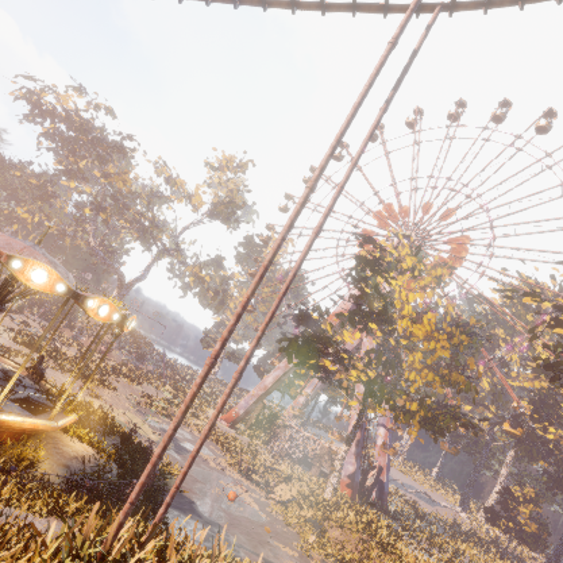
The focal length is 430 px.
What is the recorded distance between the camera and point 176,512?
16212 mm

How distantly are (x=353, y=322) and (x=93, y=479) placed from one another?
1845 cm

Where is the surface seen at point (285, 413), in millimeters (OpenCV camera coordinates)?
(484, 15146, 48987)

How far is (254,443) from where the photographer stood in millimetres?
39855

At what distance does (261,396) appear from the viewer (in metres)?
45.1

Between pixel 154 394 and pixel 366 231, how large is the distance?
31.1m

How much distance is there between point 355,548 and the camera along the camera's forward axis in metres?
22.5

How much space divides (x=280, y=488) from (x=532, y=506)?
114 ft

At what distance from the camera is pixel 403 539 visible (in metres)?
29.1

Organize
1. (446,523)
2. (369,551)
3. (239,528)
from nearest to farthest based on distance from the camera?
(239,528), (369,551), (446,523)

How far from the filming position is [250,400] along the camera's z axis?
45027 millimetres

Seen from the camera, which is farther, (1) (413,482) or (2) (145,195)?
(1) (413,482)

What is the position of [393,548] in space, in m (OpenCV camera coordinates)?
(6.36, 15.17, 24.18)

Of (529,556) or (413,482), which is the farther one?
(413,482)

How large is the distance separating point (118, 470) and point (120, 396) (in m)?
17.6

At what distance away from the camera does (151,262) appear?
66657mm

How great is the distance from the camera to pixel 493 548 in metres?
49.5

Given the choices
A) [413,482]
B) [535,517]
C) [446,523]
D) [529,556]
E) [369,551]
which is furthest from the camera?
[413,482]

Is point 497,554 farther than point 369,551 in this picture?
Yes

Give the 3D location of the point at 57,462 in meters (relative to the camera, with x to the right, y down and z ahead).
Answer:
(-6.27, 5.08, 12.07)

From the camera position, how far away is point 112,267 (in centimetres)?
6127

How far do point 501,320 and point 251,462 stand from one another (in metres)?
52.8

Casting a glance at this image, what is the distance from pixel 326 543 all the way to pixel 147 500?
1202 cm
